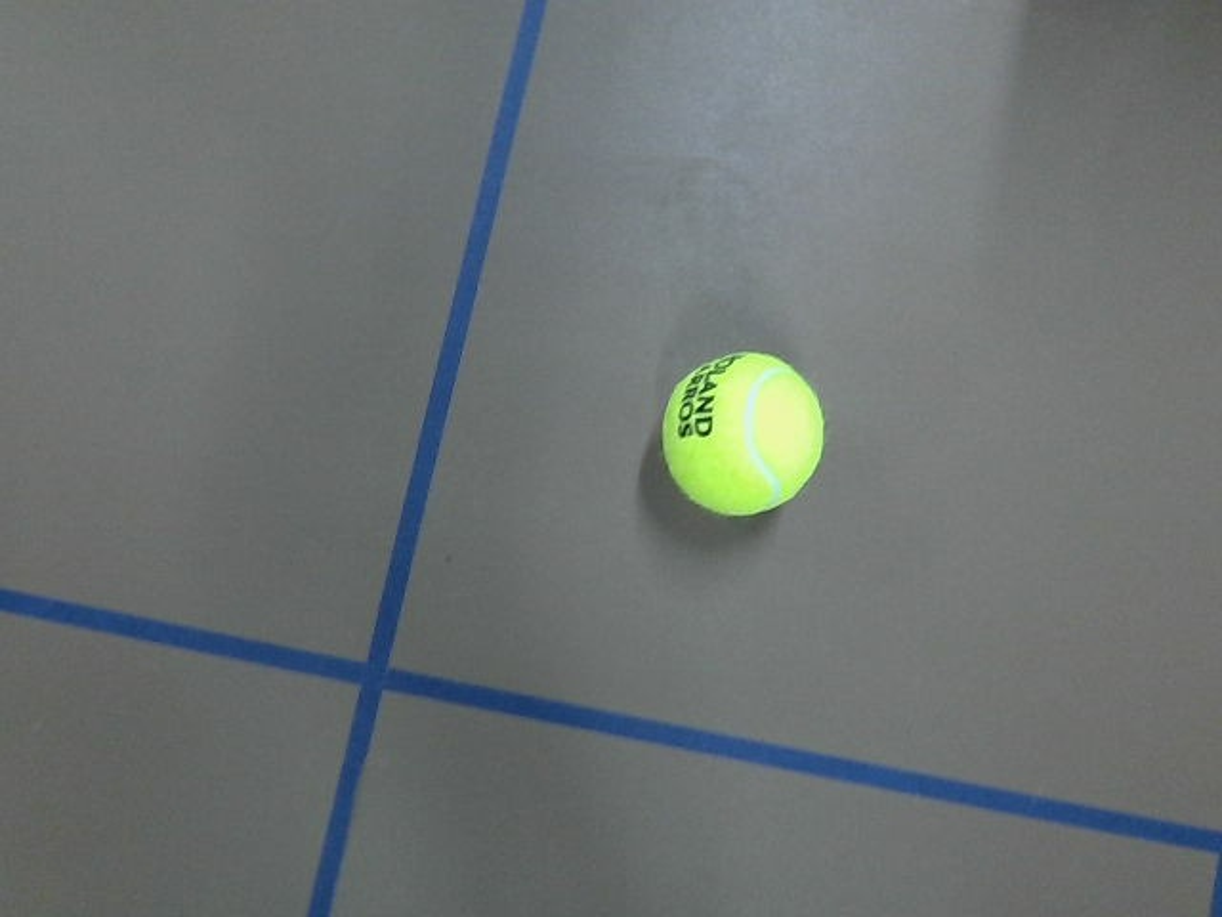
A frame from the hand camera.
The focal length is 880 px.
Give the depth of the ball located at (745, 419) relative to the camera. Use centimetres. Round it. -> 34 centimetres.
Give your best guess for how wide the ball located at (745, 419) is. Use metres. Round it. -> That'd be about 0.07 metres.
